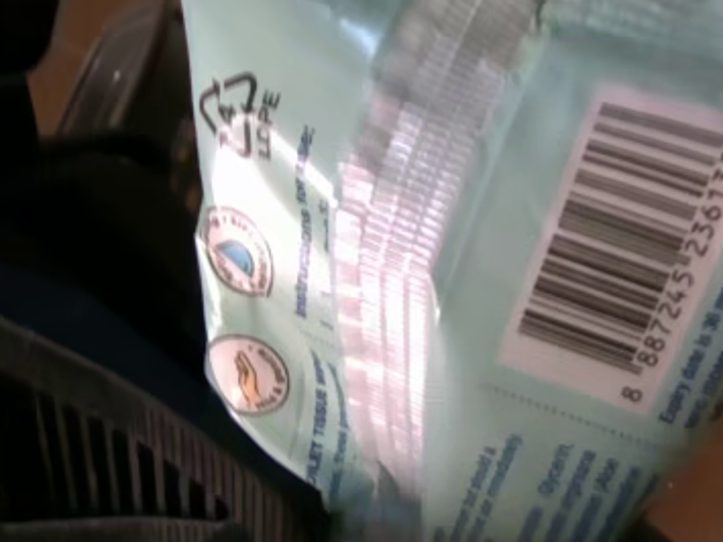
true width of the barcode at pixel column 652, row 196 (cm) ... 2
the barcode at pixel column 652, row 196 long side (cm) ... 3
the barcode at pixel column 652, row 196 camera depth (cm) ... 7
